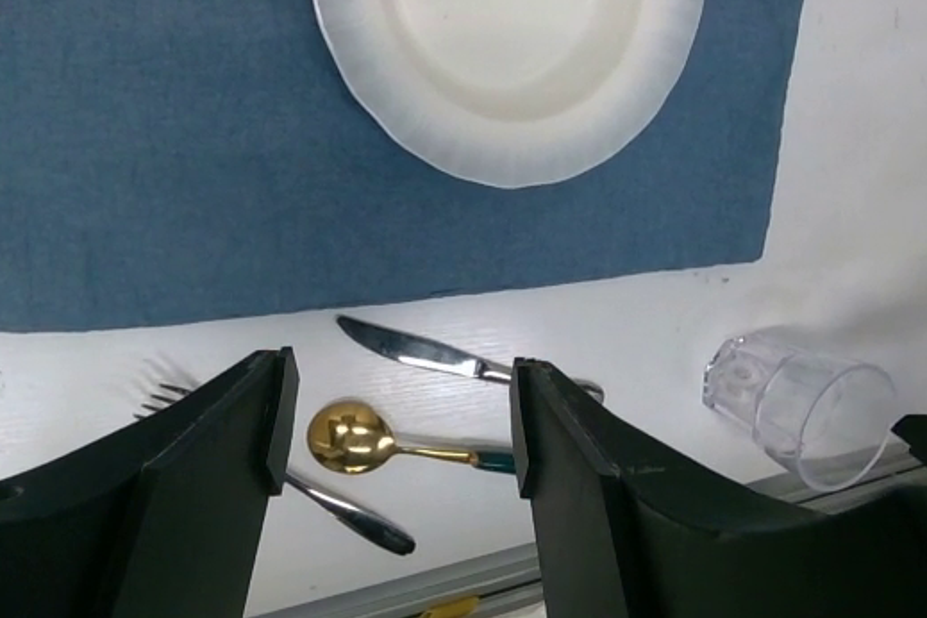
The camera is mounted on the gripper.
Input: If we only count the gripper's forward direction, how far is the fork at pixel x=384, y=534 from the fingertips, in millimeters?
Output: 72 millimeters
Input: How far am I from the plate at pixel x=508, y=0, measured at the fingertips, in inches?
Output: 11 inches
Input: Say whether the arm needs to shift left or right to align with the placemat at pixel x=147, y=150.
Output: left
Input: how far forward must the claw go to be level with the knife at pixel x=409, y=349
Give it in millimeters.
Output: 145 millimeters
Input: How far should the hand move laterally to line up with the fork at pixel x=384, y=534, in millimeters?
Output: left by 20 millimeters
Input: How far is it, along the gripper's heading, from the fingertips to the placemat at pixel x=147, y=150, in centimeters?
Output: 17 centimeters
